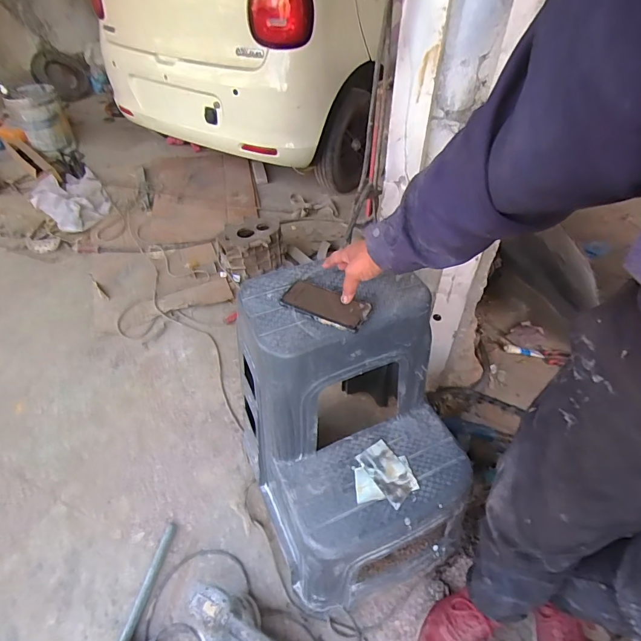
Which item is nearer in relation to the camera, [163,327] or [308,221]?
[163,327]

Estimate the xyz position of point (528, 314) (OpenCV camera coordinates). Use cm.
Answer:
(83.5, -2.3, 161.2)

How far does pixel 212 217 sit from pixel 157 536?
166.7 cm

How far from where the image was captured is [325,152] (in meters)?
1.945

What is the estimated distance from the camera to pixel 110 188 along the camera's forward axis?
2.364 metres

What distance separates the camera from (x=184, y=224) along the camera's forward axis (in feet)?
6.913

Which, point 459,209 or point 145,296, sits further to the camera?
point 145,296

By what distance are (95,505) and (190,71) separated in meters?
1.826

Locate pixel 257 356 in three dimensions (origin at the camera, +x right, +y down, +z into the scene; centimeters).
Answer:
(-11.4, 6.5, 72.6)

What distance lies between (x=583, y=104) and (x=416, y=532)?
812 millimetres

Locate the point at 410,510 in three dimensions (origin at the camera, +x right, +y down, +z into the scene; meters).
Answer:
(0.177, 0.374, 0.793)

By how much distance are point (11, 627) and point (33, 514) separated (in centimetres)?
25.6

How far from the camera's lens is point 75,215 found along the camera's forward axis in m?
2.143

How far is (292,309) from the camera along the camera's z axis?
2.396ft

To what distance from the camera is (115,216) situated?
2.171m

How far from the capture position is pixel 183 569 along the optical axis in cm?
101.4

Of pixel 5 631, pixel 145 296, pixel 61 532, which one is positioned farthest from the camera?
pixel 145 296

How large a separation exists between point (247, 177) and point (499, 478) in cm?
235.5

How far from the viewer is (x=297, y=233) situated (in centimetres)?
205.5

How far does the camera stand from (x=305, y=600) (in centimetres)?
95.3

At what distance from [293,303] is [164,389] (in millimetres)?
858

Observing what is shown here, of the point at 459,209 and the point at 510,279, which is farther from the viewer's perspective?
the point at 510,279

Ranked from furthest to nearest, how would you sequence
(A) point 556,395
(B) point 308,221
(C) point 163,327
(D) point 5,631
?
(B) point 308,221 > (C) point 163,327 > (D) point 5,631 > (A) point 556,395
